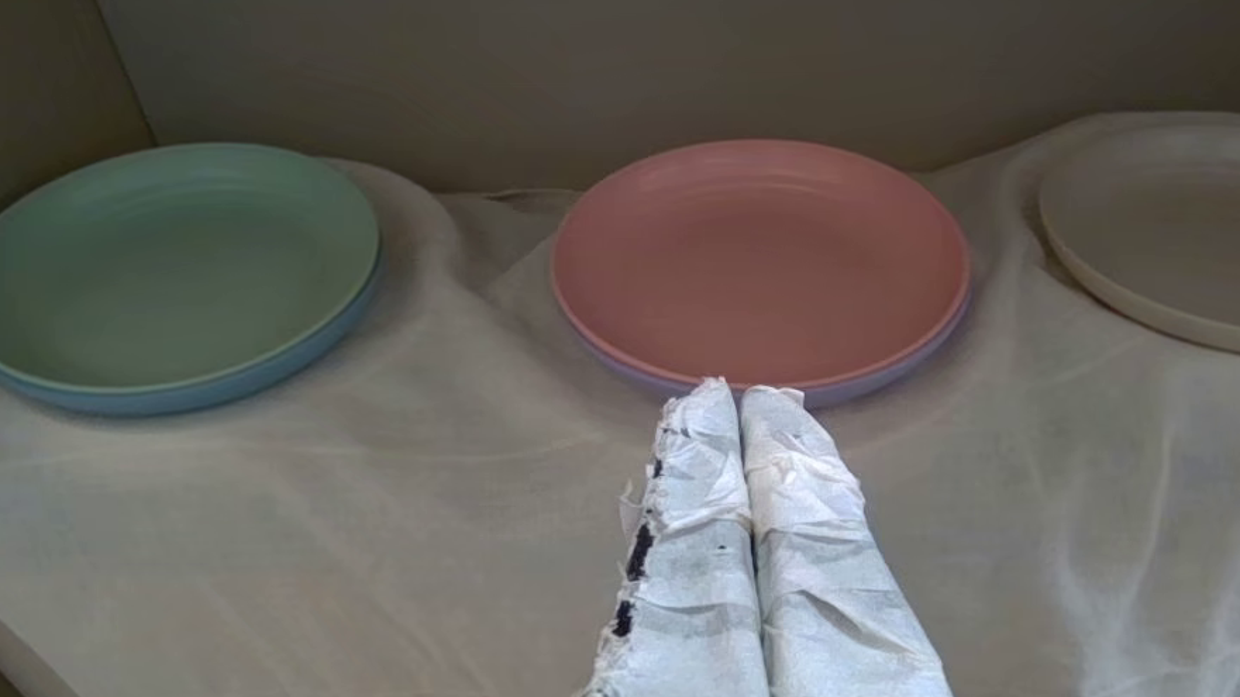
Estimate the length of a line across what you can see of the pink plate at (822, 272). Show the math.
Real size ~ 19.9 cm
Edge pixels: (556, 244), (966, 288)
Size in pixels = sqrt((966 - 556)**2 + (288 - 244)**2) = 412 px
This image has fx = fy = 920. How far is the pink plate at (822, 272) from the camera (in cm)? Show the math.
Depth = focal length * real size / size in pixels = 920 * 19.9 / 412 = 44.4 cm
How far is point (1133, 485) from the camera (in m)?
0.399
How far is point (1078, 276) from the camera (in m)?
0.443
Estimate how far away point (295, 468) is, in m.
0.400
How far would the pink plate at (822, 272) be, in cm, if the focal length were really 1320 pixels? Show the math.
Depth = focal length * real size / size in pixels = 1320 * 19.9 / 412 = 63.8 cm
